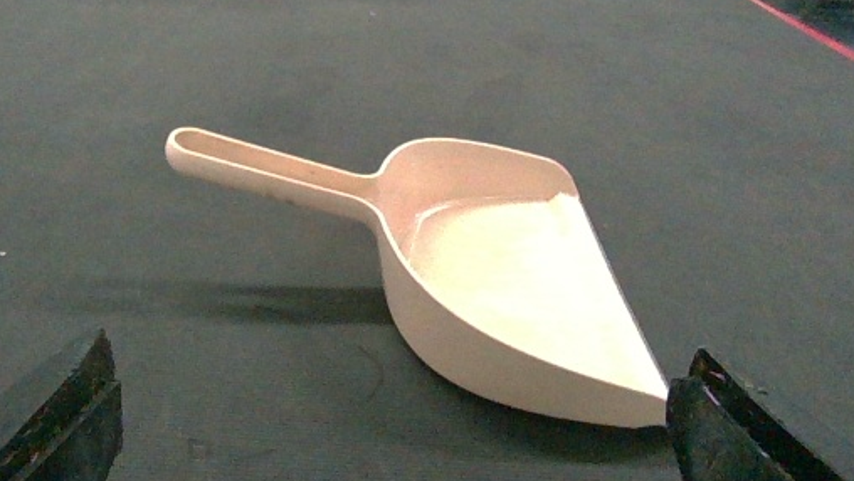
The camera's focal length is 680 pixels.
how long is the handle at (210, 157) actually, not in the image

approximately 11.7 centimeters

